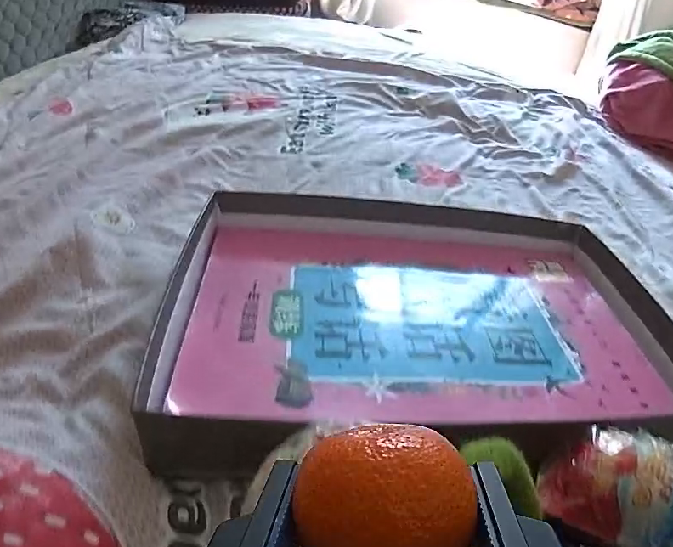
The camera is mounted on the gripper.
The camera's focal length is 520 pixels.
[request] how far away is the shallow grey box seen at (195, 429) from pixel (467, 373)
I need it in cm. Round it. Reply in plain English.
[reply] Estimated: 15 centimeters.
[request] Tell me the distance from the viewpoint to the colourful snack packet seen at (625, 500). I need it in cm. Round it. Reply in plain English.
[reply] It's about 16 centimeters away.
[request] Looking at this photo, what's the depth of the orange mandarin seen at (383, 519) (cm)? Round it. Reply in plain English.
[reply] Roughly 9 centimeters.
[request] Say the depth of the shallow grey box seen at (195, 429). I need it in cm. Round it. Reply in plain English.
[reply] 19 centimeters or so.
[request] How far away from the viewer does pixel (356, 125) sit (cm)? Round it. Reply in plain English.
[reply] Looks like 63 centimeters.
[request] Which is further off, pixel (435, 358) or pixel (375, 171)? Reply in plain English.
[reply] Pixel (375, 171) is farther.
[request] Pixel (467, 373) — depth (cm)? Round it. Reply in plain English.
[reply] Around 27 centimeters.
